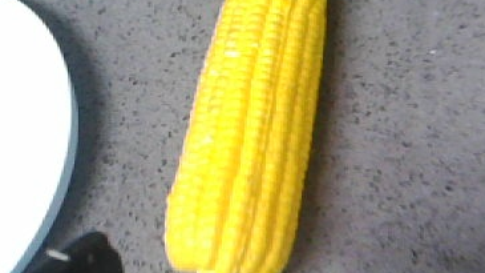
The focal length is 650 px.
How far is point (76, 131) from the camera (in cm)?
30.8
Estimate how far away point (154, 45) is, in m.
0.33
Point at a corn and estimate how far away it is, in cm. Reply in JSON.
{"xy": [234, 197], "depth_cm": 24.0}
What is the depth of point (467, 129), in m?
0.28
